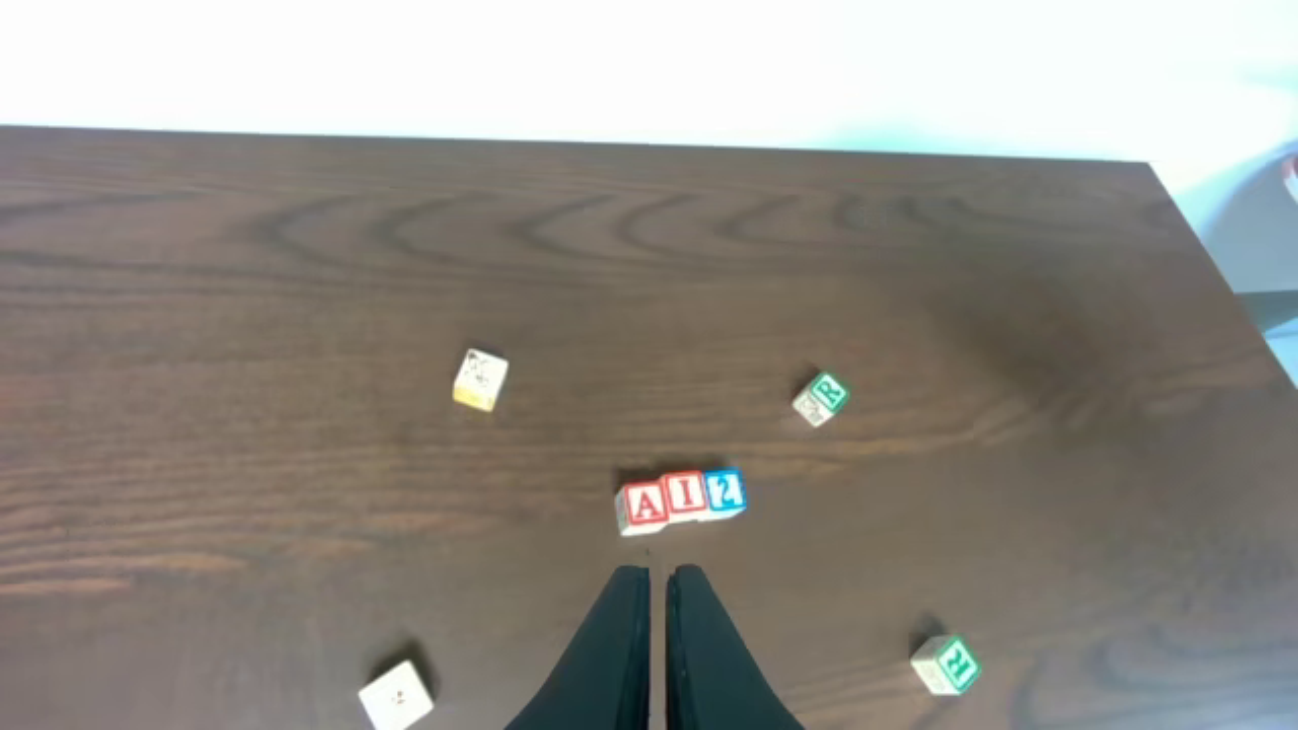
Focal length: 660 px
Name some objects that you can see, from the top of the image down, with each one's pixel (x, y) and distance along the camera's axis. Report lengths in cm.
white letter block: [479, 378], 46.9 cm
white letter block: [824, 396], 54.3 cm
blue number block: [725, 489], 48.2 cm
white letter block: [688, 501], 47.2 cm
white letter block: [641, 507], 46.0 cm
white letter block: [944, 664], 47.0 cm

